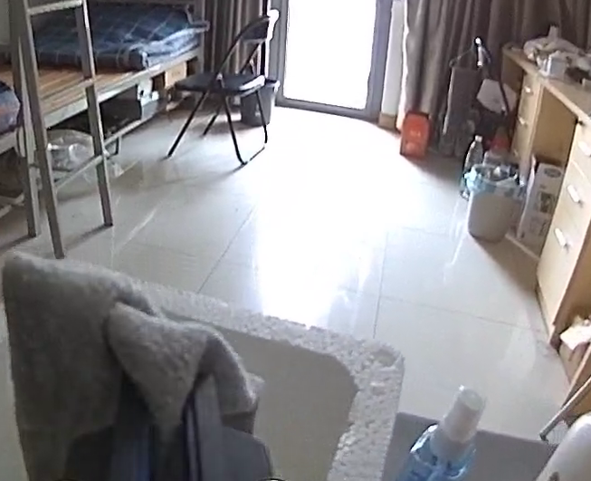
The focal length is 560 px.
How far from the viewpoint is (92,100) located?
191.5 cm

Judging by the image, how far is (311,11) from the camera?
356.5cm

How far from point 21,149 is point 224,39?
200.7cm

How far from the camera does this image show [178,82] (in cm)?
296.1

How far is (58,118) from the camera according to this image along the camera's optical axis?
1985 millimetres

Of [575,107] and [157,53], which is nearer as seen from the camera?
[575,107]

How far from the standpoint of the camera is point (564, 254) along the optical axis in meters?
1.798

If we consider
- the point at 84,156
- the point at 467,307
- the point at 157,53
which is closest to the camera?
the point at 467,307

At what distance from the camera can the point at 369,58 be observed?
143.42 inches

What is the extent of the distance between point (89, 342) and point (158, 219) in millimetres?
2201

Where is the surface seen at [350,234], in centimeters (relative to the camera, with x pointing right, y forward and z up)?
(23.6, 235.7, 2.7)

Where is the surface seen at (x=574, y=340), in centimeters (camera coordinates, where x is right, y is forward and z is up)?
(90.0, 158.5, -30.1)

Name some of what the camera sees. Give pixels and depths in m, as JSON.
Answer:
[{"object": "open white foam box", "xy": [364, 380], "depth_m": 0.216}, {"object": "blue spray bottle", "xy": [433, 471], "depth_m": 0.278}, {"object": "grey sock", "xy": [111, 353], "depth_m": 0.116}]

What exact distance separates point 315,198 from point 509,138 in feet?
3.796

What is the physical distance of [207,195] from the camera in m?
2.502

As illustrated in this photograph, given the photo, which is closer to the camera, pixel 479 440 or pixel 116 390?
pixel 116 390

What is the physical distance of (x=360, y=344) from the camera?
0.233 meters

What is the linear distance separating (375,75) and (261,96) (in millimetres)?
931
